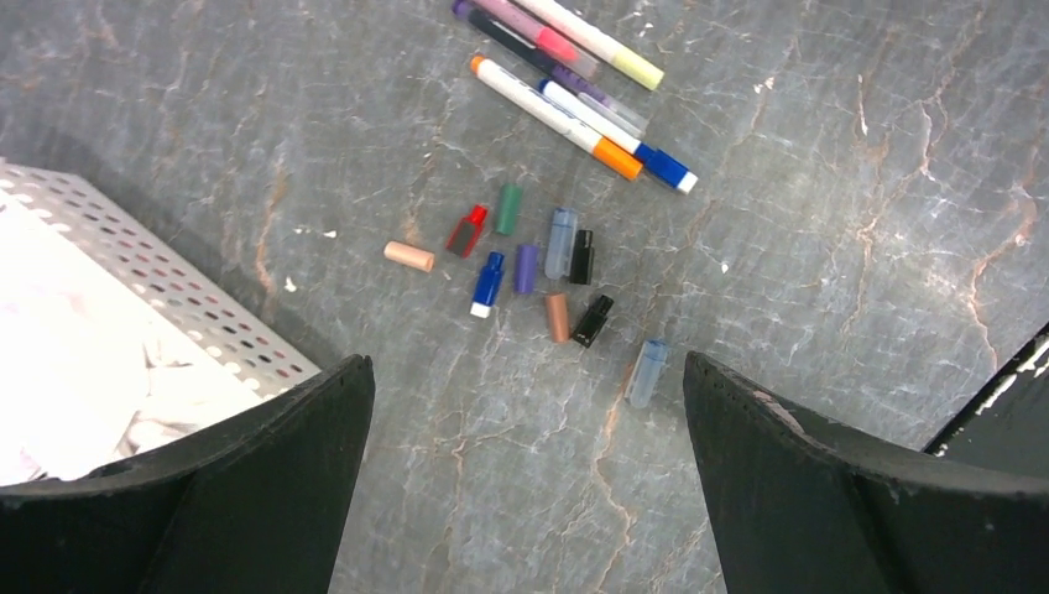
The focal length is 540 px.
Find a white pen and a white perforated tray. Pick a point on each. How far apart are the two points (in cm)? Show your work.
White pen: pixel (661, 163), depth ≈ 31.5 cm
White perforated tray: pixel (67, 203), depth ≈ 33.7 cm
Difference across the image ≈ 37.3 cm
Depth difference = 33.7 − 31.5 = 2.2 cm
Distance = √(difference across the image² + depth difference²) = √(37.3² + 2.2²) = 37.4 cm
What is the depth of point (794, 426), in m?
0.09
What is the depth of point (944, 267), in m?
0.31
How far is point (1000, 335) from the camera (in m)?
0.31
